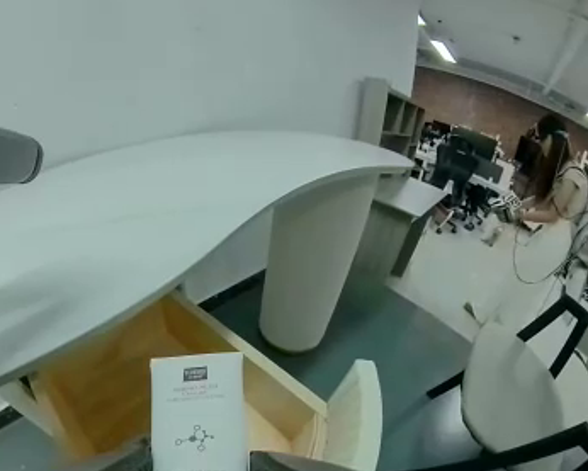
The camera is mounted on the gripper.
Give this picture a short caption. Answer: White box held over an open wooden drawer
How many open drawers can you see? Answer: There is one open drawer.
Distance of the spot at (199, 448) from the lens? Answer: Around 0.076 meters.
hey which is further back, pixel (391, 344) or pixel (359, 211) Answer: Pixel (391, 344).
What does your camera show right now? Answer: A white box with a molecule-like design is in front of an open wooden drawer under a curved white desk, with chairs and office workstations in the background.
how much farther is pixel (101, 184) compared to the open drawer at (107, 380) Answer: Around 0.076 meters.
